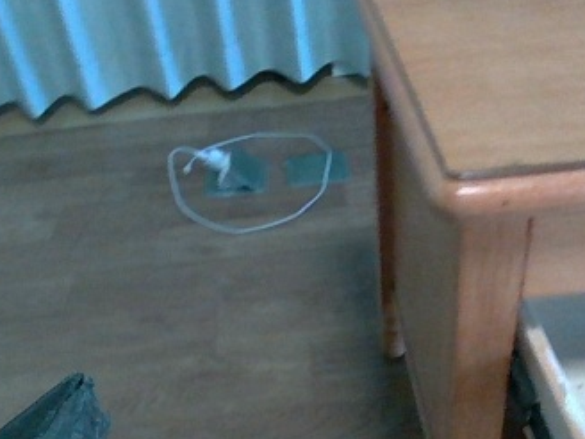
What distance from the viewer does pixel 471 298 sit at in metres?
0.413

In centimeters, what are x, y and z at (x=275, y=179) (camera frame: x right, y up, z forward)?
(-3.3, 7.9, 143.1)

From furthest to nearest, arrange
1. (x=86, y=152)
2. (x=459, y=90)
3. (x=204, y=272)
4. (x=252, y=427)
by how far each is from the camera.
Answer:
1. (x=86, y=152)
2. (x=204, y=272)
3. (x=252, y=427)
4. (x=459, y=90)

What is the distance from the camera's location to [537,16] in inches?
21.86

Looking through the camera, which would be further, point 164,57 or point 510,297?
point 164,57

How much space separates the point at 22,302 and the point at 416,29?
86.6 centimetres

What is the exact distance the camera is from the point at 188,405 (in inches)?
37.26

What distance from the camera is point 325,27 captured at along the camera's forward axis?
64.75 inches

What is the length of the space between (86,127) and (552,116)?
1464mm

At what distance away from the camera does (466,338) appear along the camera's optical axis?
432 mm

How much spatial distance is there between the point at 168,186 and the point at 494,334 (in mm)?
1087

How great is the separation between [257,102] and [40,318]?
31.98 inches

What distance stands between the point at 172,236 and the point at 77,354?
1.014ft

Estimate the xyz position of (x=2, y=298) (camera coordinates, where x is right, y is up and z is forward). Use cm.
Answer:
(-48.1, -13.3, 118.8)

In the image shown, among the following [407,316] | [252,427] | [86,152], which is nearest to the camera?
[407,316]

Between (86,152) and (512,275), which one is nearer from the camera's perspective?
(512,275)

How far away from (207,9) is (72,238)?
1.978 feet

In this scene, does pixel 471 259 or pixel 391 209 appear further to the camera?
pixel 391 209

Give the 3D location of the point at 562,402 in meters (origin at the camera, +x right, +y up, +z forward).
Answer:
(0.156, -0.105, 0.399)

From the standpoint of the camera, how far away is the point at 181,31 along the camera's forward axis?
5.354 ft

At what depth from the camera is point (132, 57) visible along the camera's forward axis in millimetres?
1663

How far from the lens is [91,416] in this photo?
9.4 cm

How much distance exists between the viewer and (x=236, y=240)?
1.262 metres
